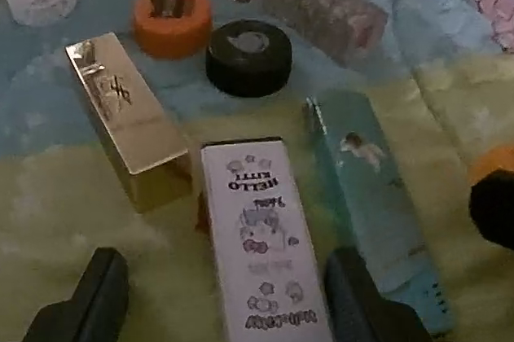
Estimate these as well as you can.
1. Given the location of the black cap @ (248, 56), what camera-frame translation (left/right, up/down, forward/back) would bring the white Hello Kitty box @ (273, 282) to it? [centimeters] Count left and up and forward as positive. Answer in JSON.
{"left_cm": 0.4, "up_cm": 6.0, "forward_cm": 5.0}
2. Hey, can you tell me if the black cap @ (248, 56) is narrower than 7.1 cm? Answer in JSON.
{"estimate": true}
